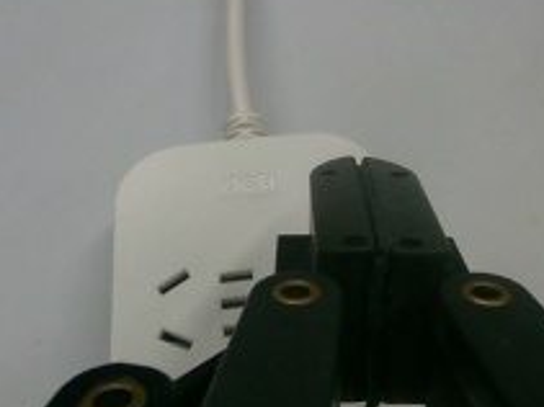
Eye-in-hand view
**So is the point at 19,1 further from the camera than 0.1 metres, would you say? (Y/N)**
Y

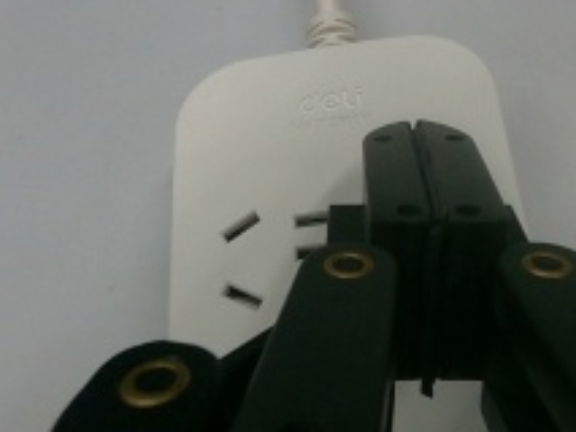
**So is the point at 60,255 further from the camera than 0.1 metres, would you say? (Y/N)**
Y

